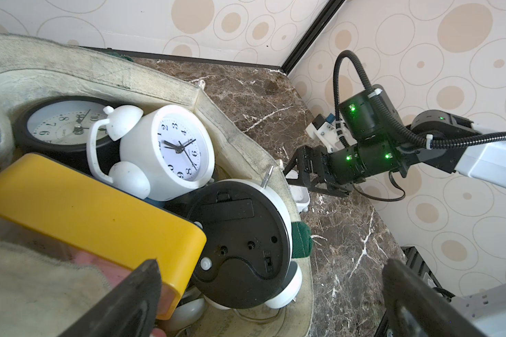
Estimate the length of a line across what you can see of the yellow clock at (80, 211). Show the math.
Physical size ≈ 13.7 cm
Edges: (7, 167), (189, 278)
Apparent size = √((189 − 7)² + (278 − 167)²) = 213 px
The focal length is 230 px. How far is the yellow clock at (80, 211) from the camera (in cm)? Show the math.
Depth = focal length × physical size ÷ apparent size = 230 × 13.7 ÷ 213 = 14.8 cm
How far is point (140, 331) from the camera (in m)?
0.08
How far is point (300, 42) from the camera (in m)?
0.85
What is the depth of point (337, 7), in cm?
75.1
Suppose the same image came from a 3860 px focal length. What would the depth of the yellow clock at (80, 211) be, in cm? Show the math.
Depth = focal length × physical size ÷ apparent size = 3860 × 13.7 ÷ 213 = 248.3 cm
